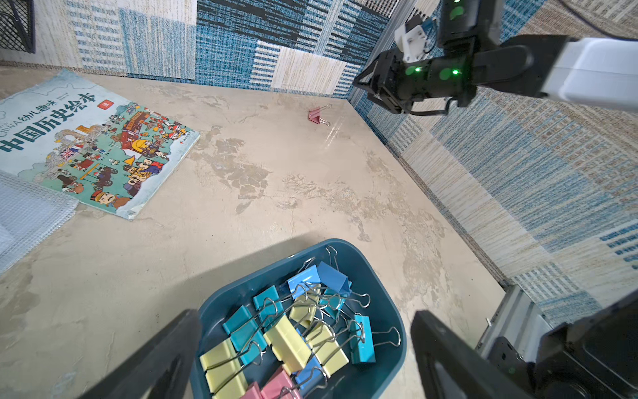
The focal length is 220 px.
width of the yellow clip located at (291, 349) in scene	3.6 cm
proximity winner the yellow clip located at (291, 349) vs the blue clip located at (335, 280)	the yellow clip
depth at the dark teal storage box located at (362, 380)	26.8 cm
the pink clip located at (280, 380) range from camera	23.8 cm
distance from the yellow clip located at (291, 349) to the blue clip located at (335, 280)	10.4 cm
